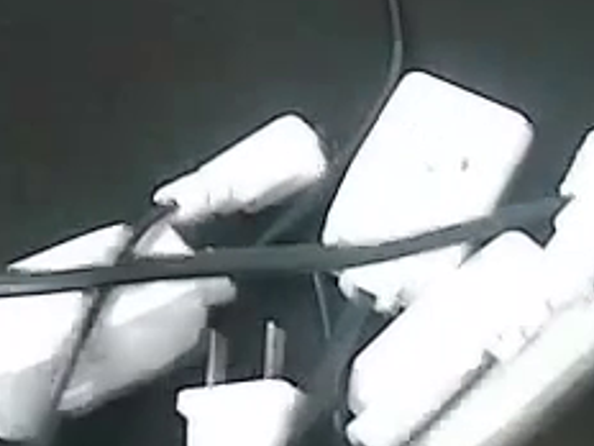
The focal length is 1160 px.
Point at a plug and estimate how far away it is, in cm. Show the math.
Position in the image: (275, 162)
Edge pixels: (227, 148), (257, 208)
Size in pixels = sqrt((257 - 227)**2 + (208 - 148)**2) = 67 px
Physical size ~ 1.4 cm
Depth = focal length * physical size / size in pixels = 1160 * 1.4 / 67 = 24.2 cm
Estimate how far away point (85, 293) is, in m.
0.217
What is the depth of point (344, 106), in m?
0.280
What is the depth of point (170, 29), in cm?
29.2
